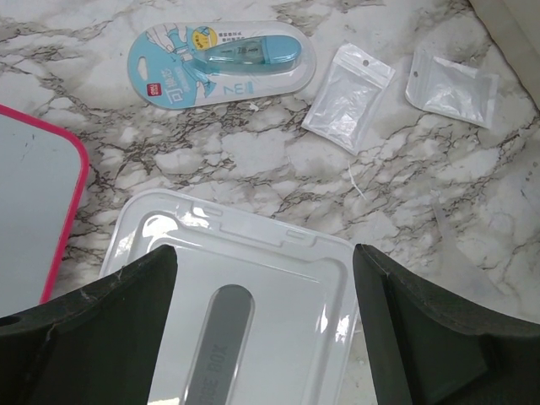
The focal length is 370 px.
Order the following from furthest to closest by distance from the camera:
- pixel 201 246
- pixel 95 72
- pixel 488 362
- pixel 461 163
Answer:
pixel 461 163 → pixel 95 72 → pixel 201 246 → pixel 488 362

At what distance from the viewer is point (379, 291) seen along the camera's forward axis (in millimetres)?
111

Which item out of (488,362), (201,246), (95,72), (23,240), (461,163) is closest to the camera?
(488,362)

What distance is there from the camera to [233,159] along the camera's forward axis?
328 millimetres

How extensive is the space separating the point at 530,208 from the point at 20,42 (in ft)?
1.646

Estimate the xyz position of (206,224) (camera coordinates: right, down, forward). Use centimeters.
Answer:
(-5.3, 1.9, 30.6)

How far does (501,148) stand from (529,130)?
0.136 ft

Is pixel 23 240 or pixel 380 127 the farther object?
pixel 380 127

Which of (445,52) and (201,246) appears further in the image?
(445,52)

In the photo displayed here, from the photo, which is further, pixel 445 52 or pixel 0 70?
pixel 445 52

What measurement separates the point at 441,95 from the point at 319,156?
0.142 metres

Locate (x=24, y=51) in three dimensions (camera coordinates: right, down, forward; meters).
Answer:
(-0.209, -0.128, 0.318)

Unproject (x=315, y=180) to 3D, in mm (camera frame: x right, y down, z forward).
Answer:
(42, -20, 336)

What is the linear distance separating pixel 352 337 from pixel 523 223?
215 millimetres

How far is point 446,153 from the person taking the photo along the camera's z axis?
356 mm

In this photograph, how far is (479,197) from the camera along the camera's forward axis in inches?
13.97

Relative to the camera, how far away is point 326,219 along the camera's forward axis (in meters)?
0.333

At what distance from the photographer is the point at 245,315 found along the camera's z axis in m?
0.298

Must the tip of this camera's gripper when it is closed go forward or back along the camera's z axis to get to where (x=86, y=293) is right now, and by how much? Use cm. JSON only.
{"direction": "back", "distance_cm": 5.5}

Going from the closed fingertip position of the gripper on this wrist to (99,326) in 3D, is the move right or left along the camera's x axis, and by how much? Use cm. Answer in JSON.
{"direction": "left", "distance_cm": 3.8}

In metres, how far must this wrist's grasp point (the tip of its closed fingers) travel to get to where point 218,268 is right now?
0.161

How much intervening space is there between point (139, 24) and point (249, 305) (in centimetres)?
26.6

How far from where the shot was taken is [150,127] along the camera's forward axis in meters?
0.323

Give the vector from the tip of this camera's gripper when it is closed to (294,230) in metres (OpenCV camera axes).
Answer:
(0.022, 0.004, 0.165)

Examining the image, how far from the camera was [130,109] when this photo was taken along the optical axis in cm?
32.3

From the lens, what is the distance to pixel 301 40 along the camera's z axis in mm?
348

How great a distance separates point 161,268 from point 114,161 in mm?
217
